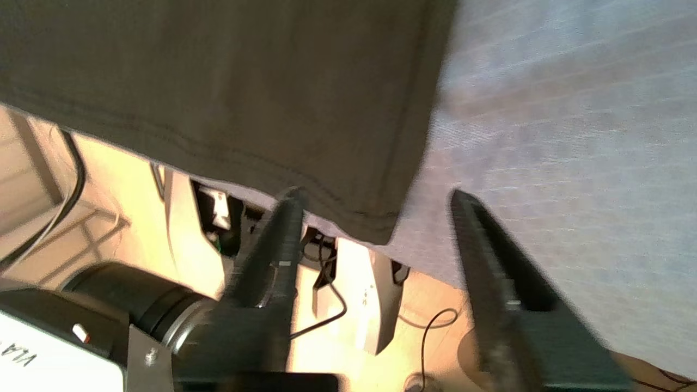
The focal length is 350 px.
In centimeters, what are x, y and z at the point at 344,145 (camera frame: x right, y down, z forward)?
(-0.2, -2.3, 15.5)

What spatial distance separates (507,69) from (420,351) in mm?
1020

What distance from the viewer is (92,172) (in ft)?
4.658

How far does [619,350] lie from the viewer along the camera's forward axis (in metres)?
0.172

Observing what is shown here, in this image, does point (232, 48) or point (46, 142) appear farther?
point (46, 142)

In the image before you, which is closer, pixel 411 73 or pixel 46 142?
pixel 411 73

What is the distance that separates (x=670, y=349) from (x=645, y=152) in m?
0.105

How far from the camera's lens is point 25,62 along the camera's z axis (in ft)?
0.612

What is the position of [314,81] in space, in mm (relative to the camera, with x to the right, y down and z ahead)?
(-14, -47, 140)

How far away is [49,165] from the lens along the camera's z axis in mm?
1457

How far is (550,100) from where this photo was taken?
12.0 cm

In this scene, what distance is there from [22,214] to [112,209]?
1.065ft

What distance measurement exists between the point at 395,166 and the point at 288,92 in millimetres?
55

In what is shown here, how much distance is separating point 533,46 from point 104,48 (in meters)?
0.186

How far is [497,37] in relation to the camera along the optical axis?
0.374 ft

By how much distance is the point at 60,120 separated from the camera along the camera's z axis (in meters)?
0.203

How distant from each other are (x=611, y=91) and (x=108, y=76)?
0.218 m

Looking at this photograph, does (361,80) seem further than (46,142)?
No

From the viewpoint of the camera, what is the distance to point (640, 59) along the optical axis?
10.4 centimetres

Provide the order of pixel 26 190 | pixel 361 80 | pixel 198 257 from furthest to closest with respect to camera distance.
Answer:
pixel 26 190, pixel 198 257, pixel 361 80

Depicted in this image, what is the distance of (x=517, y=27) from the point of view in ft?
0.362

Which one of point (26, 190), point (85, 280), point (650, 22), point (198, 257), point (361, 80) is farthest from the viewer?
point (26, 190)

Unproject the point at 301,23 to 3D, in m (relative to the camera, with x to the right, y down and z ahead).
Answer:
(-0.017, -0.064, 0.127)
